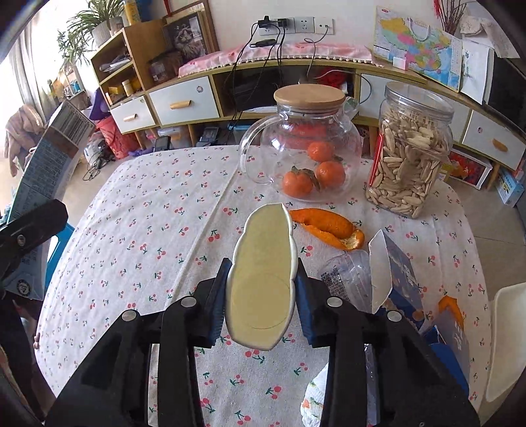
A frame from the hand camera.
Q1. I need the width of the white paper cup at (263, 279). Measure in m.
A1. 0.035 m

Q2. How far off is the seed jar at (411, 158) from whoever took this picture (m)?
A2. 0.167 m

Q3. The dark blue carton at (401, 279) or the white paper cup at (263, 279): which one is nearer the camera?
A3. The white paper cup

